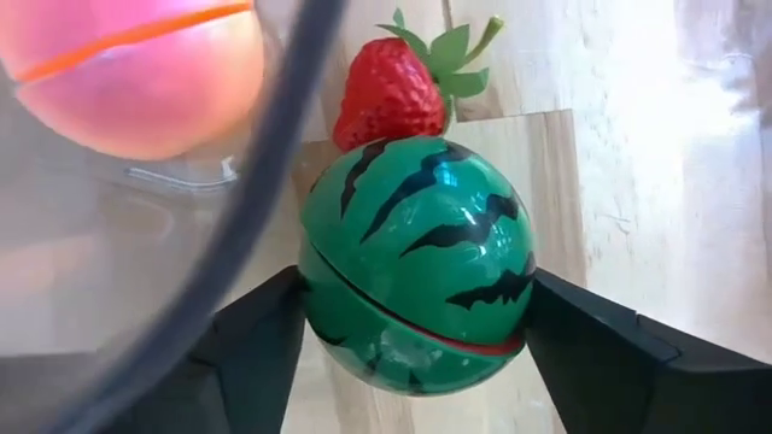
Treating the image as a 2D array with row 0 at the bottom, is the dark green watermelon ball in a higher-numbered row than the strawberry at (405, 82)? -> no
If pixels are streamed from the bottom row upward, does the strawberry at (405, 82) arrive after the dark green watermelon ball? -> yes
